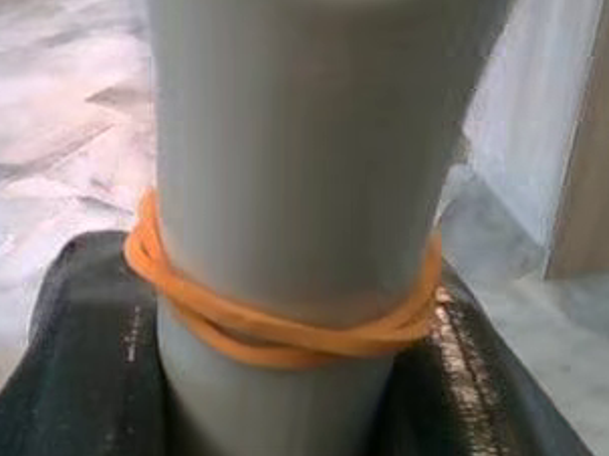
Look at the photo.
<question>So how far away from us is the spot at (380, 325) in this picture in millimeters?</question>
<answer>Relative to the camera, the spot at (380, 325) sits at a depth of 65 millimeters.</answer>
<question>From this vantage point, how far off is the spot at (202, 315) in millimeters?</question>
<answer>From the lens, the spot at (202, 315) is about 61 millimeters away.</answer>
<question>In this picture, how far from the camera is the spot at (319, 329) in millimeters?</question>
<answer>Seen from the camera, the spot at (319, 329) lies at a depth of 61 millimeters.</answer>
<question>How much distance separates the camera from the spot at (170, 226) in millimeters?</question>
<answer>The photo places the spot at (170, 226) at a depth of 61 millimeters.</answer>
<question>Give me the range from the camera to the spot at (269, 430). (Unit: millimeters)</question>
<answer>The spot at (269, 430) sits 68 millimeters from the camera.</answer>
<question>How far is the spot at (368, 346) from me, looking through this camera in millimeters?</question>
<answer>Looking through the camera, the spot at (368, 346) is about 64 millimeters away.</answer>
